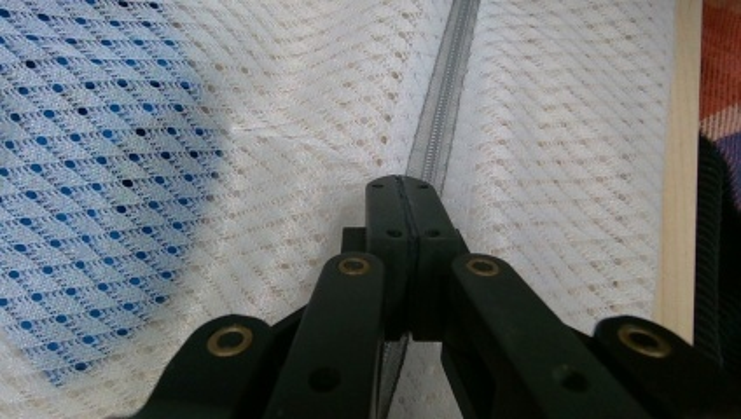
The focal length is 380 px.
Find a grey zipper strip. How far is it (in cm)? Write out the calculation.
Location: (425, 166)
Endpoints: (428, 89), (459, 96)
Span in the image = sqrt((459 - 428)**2 + (96 - 89)**2) = 32 px
True span ~ 1.1 cm
Depth = focal length * true span / span in the image = 380 * 1.1 / 32 = 13.1 cm
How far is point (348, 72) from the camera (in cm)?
12.4
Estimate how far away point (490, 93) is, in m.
0.127
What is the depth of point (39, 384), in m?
0.091
